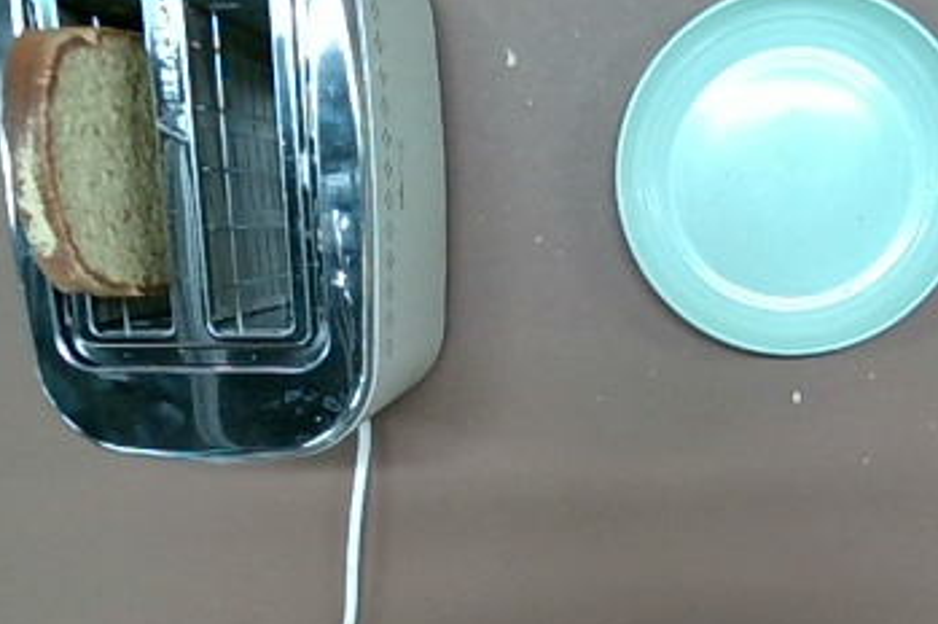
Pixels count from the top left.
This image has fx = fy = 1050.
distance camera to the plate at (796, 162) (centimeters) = 58.4
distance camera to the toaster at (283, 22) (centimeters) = 41.1
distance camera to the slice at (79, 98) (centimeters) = 39.9
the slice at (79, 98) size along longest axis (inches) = 3.9
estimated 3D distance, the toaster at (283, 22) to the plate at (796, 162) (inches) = 11.5
